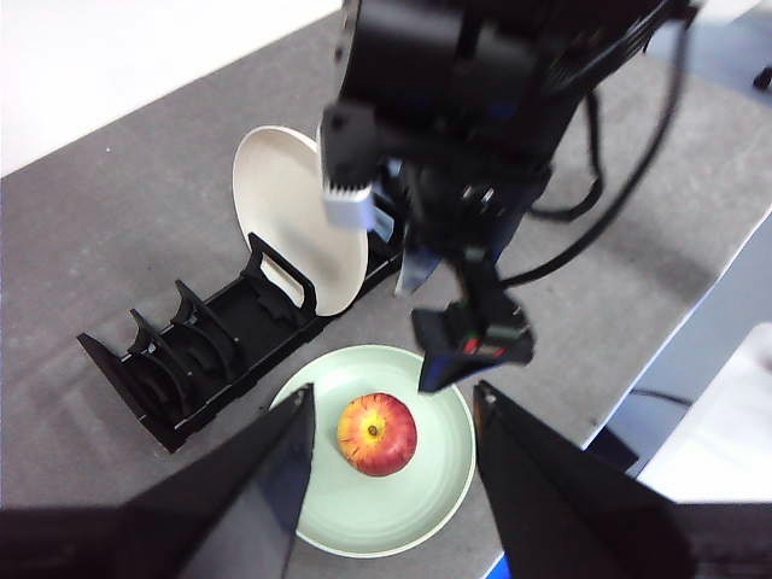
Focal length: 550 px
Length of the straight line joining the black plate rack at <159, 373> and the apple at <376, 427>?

23.9 centimeters

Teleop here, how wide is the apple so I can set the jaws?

6.8 centimeters

